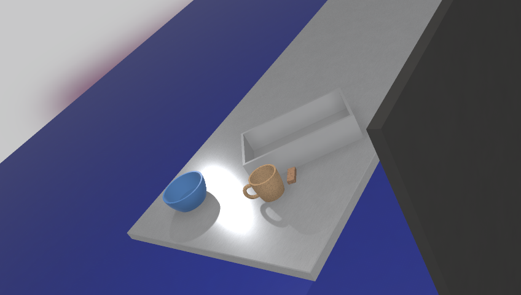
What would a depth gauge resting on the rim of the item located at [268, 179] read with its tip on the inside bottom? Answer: Approximately 6.4 centimetres.
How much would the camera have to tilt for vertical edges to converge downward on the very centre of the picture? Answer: Approximately 61 deg.
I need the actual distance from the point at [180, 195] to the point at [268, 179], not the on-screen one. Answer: Approximately 31.3 centimetres.
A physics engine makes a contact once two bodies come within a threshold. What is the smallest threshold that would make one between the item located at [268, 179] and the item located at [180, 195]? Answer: Approximately 16.2 centimetres.
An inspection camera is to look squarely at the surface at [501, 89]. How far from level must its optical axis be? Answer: Approximately 0 deg.
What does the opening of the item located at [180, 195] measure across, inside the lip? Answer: Approximately 12.1 centimetres.
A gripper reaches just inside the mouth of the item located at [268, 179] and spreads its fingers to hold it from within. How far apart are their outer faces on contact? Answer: Approximately 6.8 centimetres.
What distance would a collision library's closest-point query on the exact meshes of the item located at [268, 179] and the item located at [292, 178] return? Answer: Approximately 1.0 centimetres.
